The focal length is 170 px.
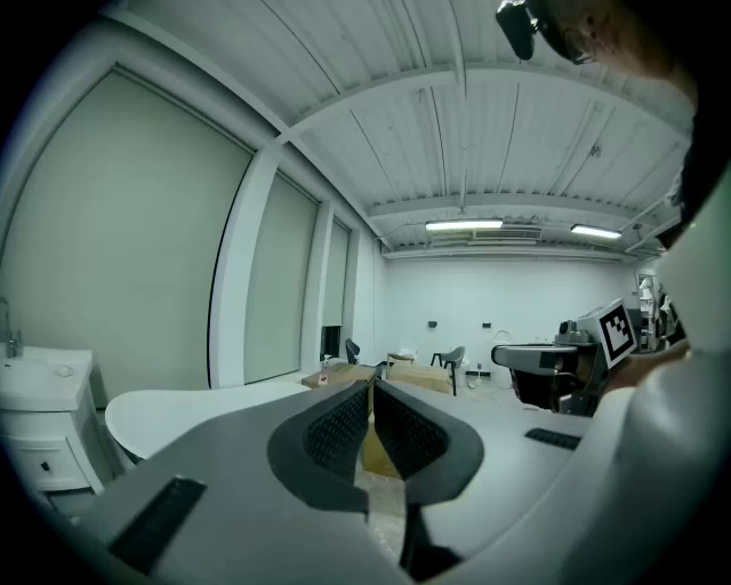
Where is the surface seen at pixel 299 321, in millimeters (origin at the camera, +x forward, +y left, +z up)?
(2005, 824, -349)

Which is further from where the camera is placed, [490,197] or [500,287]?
[500,287]

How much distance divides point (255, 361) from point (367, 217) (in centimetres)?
263.2

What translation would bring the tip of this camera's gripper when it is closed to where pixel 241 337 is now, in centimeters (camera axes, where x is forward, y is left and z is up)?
(107.9, 102.2, -30.6)

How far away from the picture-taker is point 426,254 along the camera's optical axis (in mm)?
3651

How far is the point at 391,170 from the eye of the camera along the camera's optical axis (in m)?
1.994

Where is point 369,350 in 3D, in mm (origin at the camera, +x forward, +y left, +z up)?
(3392, -40, -1160)

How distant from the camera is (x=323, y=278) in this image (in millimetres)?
2112

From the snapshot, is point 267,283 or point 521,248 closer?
point 267,283

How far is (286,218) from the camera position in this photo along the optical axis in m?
1.779

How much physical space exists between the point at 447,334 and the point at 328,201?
137.01 inches

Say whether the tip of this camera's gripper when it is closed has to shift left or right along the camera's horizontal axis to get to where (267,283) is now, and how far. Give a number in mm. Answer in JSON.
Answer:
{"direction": "left", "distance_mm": 1013}

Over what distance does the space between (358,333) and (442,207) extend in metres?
2.452

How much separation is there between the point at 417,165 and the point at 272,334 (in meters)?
2.620

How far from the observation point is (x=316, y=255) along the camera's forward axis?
2125 mm

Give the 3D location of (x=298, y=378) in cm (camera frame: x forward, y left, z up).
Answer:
(172.5, 76.3, -95.2)

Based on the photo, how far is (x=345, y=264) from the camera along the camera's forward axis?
9.764 ft

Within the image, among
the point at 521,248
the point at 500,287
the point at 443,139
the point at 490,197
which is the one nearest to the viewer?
the point at 443,139

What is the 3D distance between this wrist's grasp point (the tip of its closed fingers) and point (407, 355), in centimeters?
360.8

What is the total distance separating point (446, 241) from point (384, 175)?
2090mm

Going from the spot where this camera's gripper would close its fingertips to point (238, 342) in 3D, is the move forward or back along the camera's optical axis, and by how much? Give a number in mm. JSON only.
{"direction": "forward", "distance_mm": 1047}

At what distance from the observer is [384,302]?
165.98 inches

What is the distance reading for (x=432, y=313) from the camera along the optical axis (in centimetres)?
379.3

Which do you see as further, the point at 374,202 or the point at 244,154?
the point at 374,202

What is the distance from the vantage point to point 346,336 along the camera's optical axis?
2.808 meters

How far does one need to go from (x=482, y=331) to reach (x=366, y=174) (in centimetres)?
374.6

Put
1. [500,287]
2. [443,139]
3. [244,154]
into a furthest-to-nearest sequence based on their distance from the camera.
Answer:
[500,287], [443,139], [244,154]
